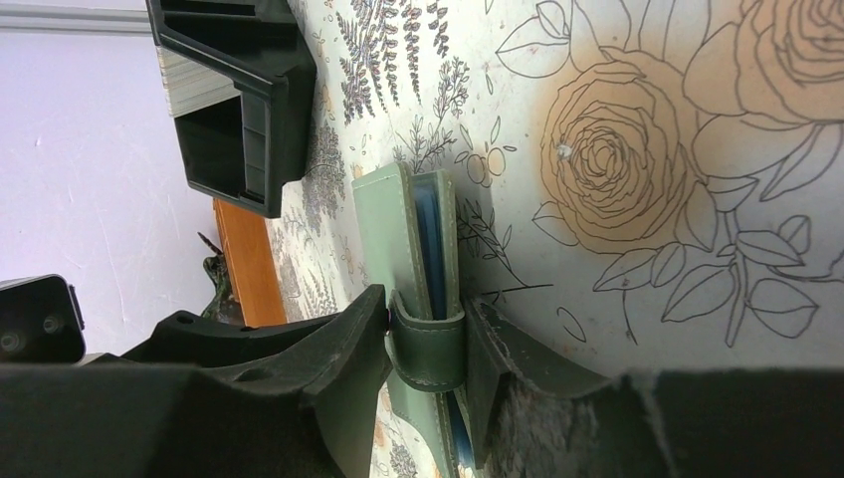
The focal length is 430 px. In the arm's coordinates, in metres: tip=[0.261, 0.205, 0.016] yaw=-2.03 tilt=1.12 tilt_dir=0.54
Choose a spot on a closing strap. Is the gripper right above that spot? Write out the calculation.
Closing strap: at (426, 343)
Going straight down, the gripper lands at: (423, 296)
Offset right in the image ≈ 0.022 m
Offset up in the image ≈ -0.002 m
Image right, in the arm's axes = (cos(yaw), sin(yaw)) = (cos(-2.03), sin(-2.03)) = (-0.443, -0.896)
Image up, in the arm's axes = (-sin(yaw), cos(yaw)) = (0.896, -0.443)
Move = offset right · image right + offset up · image up = 0.022 · (-0.443, -0.896) + (-0.002) · (0.896, -0.443) = (-0.012, -0.019) m
Goal = tip + move = (0.261, 0.205) + (-0.012, -0.019) = (0.249, 0.186) m
Distance to move = √((-0.012)² + (-0.019)²) = 0.022 m
Lined up (within 0.02 m)? 0.022 ≥ 0.02, so no
